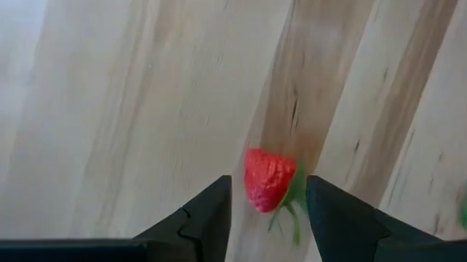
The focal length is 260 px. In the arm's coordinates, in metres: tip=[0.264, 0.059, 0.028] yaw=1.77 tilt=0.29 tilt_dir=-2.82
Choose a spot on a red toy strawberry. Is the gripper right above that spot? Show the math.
Red toy strawberry: pixel (274, 178)
Spot straight below the gripper: (271, 176)
Gap right in the image ~ 0.001 m
Gap up in the image ~ -0.001 m
Image right, in the arm's axes = (cos(yaw), sin(yaw)) = (cos(1.77), sin(1.77)) = (-0.198, 0.980)
Image up, in the arm's axes = (-sin(yaw), cos(yaw)) = (-0.980, -0.198)
Move = gap right * image right + gap up * image up = 0.001 * (-0.198, 0.980) + (-0.001) * (-0.980, -0.198) = (0.001, 0.001) m
Goal = tip + move = (0.264, 0.059) + (0.001, 0.001) = (0.265, 0.060) m
Length of the move = sqrt(0.001**2 + 0.001**2) = 0.001 m
Lined up (within 0.02 m)? 0.001 < 0.02, so yes
